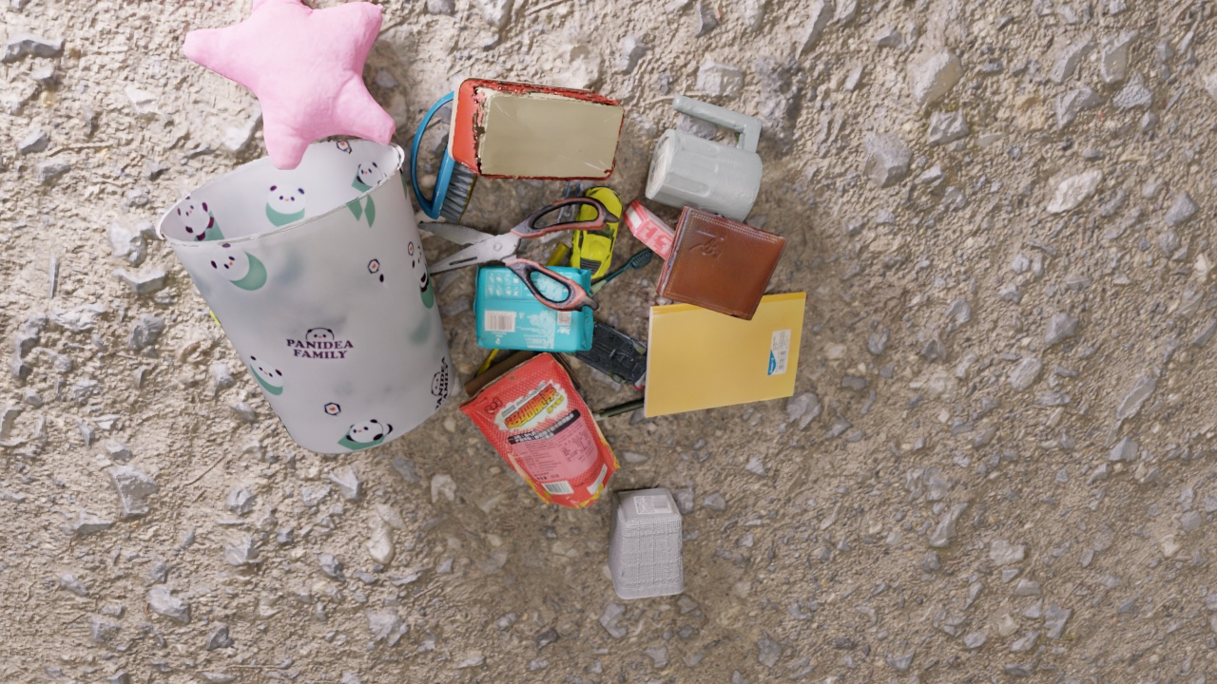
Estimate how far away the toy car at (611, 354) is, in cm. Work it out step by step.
Edges: (576, 352), (640, 388)
Physical size across the line of sight ≈ 8.6 cm
Size in the image = √((640 − 576)² + (388 − 352)²) = 73 px
Focal length ≈ 870 px
Depth = focal length × physical size / size in the image = 870 × 8.6 / 73 = 102.5 cm
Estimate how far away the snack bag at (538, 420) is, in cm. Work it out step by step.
Edges: (488, 369), (599, 497)
Physical size across the line of sight ≈ 20.0 cm
Size in the image = √((599 − 488)² + (497 − 369)²) = 169 px
Depth = focal length × physical size / size in the image = 870 × 20.0 / 169 = 103.0 cm
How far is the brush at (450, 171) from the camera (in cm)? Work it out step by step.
Edges: (429, 109), (458, 222)
Physical size across the line of sight ≈ 12.0 cm
Size in the image = √((458 − 429)² + (222 − 109)²) = 117 px
Depth = focal length × physical size / size in the image = 870 × 12.0 / 117 = 89.2 cm
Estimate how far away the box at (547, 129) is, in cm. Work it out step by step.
Edges: (450, 124), (618, 141)
Physical size across the line of sight ≈ 16.7 cm
Size in the image = √((618 − 450)² + (141 − 124)²) = 169 px
Depth = focal length × physical size / size in the image = 870 × 16.7 / 169 = 86.0 cm
